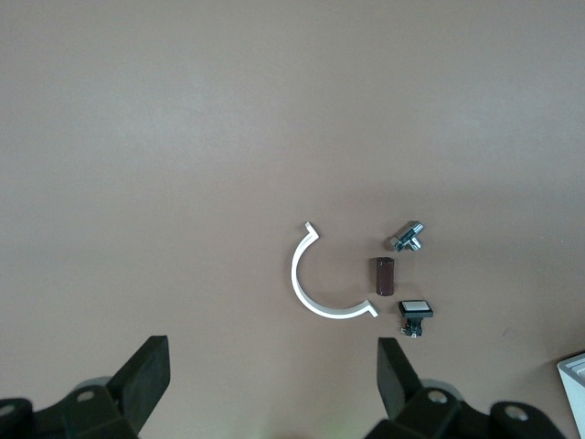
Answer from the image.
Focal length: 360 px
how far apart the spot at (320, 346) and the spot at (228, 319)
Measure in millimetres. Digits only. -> 172
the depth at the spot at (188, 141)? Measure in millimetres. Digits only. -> 576
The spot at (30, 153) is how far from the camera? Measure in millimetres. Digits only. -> 582
